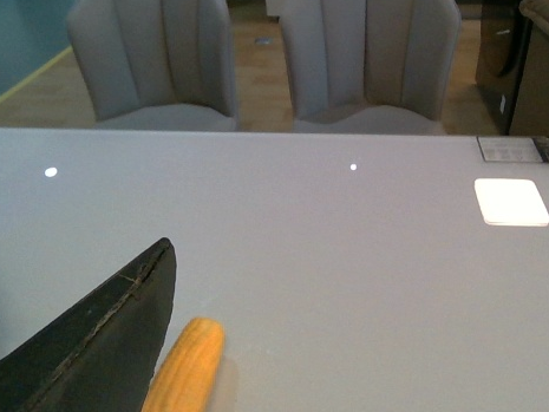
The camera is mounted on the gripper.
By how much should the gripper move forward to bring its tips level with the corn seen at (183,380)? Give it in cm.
16.0
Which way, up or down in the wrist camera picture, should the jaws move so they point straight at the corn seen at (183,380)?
down
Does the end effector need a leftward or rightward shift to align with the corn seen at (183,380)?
left
